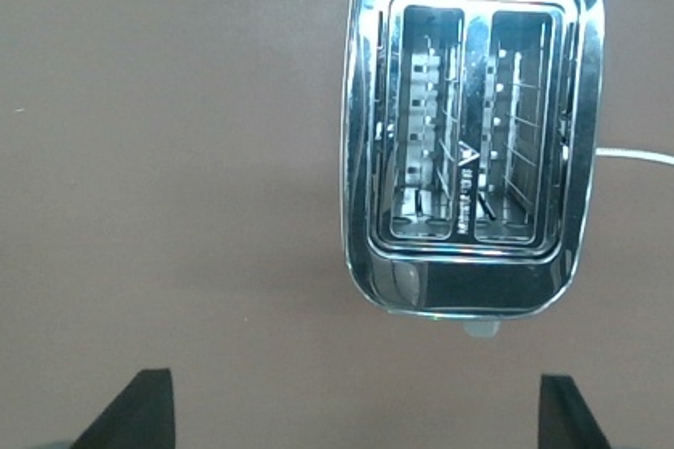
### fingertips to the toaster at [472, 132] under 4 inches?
No.

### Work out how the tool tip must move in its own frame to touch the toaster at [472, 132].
2.1 inches to the right, then 2.1 inches up, then 8.6 inches forward.

